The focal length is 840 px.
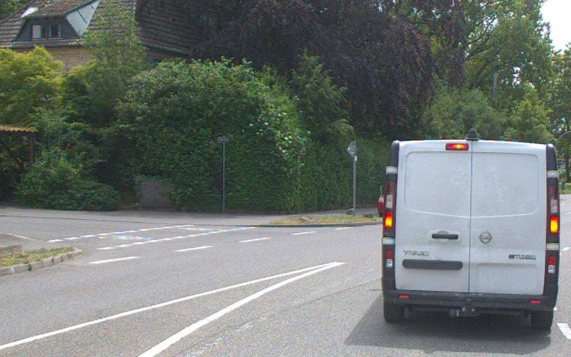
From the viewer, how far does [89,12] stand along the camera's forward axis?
42005 mm

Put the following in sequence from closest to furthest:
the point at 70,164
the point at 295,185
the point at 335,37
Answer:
the point at 70,164, the point at 295,185, the point at 335,37

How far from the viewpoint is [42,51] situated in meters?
34.9

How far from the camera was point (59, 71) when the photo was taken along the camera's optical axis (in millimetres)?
35789

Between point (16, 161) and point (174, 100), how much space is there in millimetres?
7911

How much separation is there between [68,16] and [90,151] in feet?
33.6

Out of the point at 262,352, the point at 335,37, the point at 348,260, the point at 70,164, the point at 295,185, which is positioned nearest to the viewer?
the point at 262,352

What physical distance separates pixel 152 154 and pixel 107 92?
3145mm

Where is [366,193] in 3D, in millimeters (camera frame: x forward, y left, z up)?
(40855, -3959, -682)

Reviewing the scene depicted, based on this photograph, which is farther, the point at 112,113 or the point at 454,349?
the point at 112,113

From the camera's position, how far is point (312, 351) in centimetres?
760

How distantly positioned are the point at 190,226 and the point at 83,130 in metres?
8.73

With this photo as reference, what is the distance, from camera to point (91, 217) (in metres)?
29.5

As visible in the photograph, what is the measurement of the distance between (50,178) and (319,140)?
36.9ft

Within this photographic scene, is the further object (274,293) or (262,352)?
(274,293)

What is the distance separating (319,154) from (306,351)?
28807 mm

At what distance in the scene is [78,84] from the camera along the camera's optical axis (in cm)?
3463

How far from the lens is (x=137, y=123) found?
109 feet

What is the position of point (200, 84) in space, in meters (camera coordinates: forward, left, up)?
(32.66, 3.22, 3.44)

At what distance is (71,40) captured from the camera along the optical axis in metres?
40.8

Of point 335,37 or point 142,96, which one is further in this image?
point 335,37

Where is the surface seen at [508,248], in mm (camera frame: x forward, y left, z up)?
(8047, -2178, -653)

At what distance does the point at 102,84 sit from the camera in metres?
33.6
